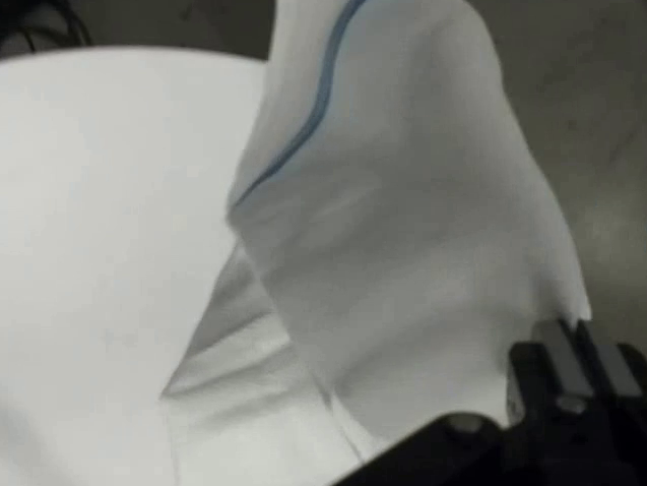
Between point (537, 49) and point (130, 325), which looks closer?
point (130, 325)

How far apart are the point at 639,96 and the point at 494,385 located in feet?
4.43

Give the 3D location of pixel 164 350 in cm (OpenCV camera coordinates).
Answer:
(-13.4, 9.2, 65.7)

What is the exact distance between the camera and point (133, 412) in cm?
66.3

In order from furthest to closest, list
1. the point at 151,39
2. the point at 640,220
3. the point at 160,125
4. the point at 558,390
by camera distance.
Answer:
the point at 640,220 → the point at 151,39 → the point at 160,125 → the point at 558,390

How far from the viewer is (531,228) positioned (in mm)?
176

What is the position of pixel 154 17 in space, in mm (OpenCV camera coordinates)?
(-260, -353, 1255)

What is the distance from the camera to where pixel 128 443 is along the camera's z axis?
667mm

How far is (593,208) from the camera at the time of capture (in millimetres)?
1387

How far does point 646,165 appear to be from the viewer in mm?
1385

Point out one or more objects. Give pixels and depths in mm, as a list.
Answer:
- table (35, 205): 626 mm

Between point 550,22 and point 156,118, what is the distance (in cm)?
92.2

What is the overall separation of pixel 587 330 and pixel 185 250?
519 mm

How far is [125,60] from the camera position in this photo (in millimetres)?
614

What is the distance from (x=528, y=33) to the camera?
1314 millimetres

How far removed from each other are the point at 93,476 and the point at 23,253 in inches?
7.87

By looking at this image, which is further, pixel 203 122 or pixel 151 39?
pixel 151 39

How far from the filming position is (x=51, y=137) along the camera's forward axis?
2.034ft
